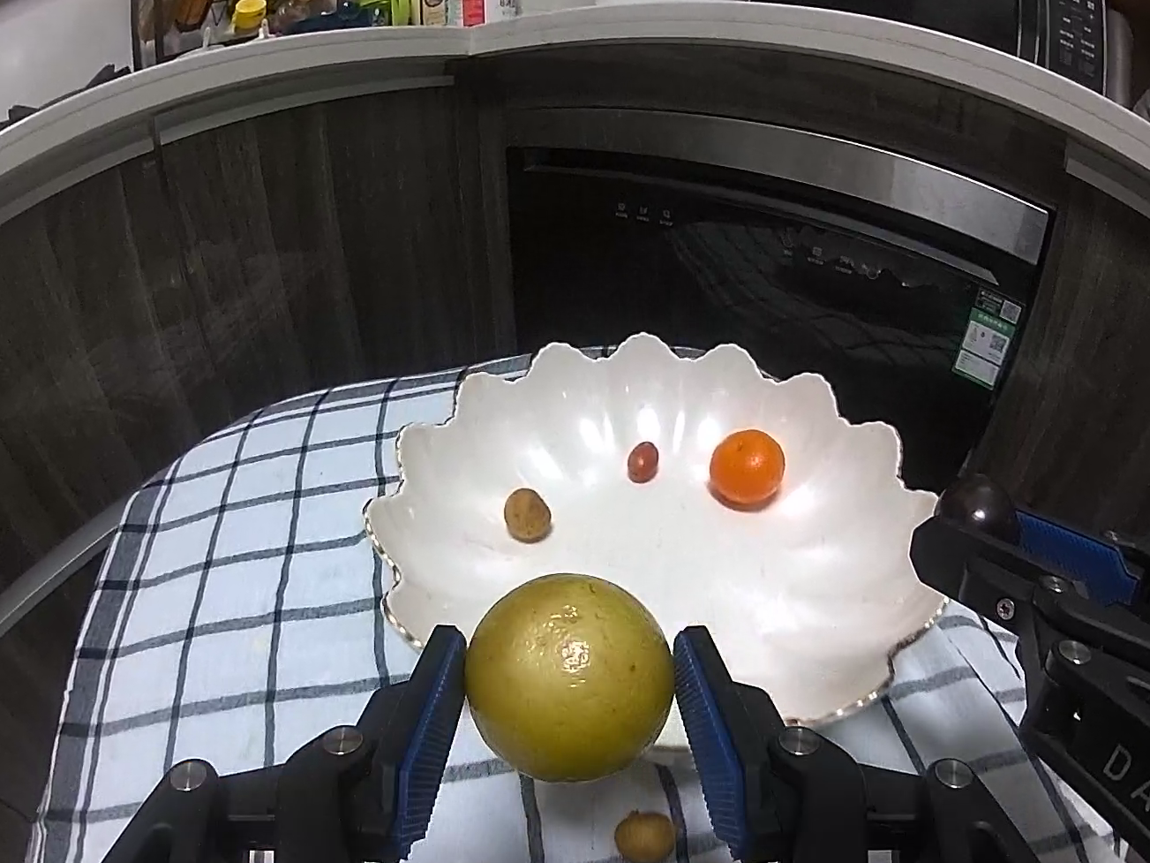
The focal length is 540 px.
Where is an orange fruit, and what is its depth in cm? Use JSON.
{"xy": [749, 463], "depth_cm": 30.5}
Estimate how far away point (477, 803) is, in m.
0.20
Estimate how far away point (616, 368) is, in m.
0.36
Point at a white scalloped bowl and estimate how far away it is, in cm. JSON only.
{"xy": [808, 594], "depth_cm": 26.7}
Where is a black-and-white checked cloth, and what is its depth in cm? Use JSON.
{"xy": [234, 634], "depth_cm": 25.9}
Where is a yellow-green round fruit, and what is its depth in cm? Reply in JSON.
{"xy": [567, 670], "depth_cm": 9.9}
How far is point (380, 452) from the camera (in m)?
0.38
